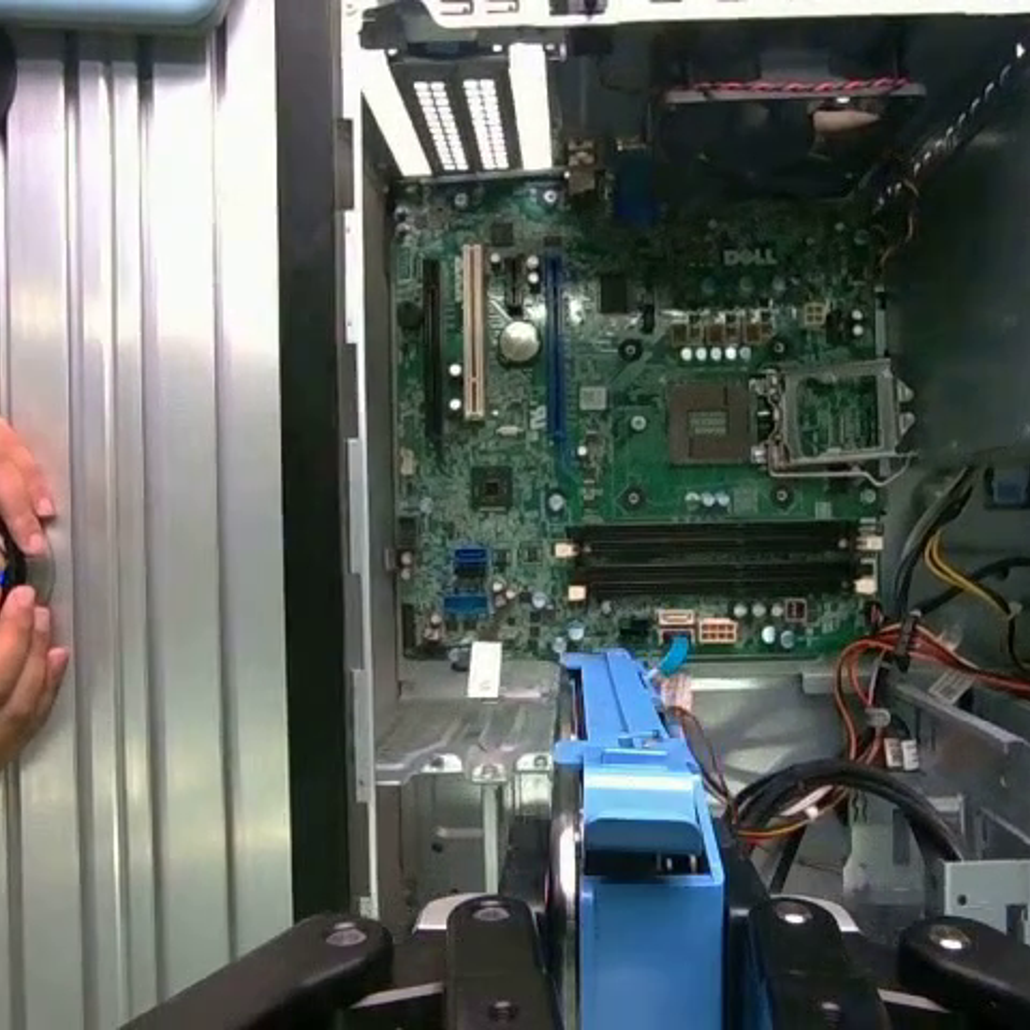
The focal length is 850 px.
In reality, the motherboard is 24 cm wide.
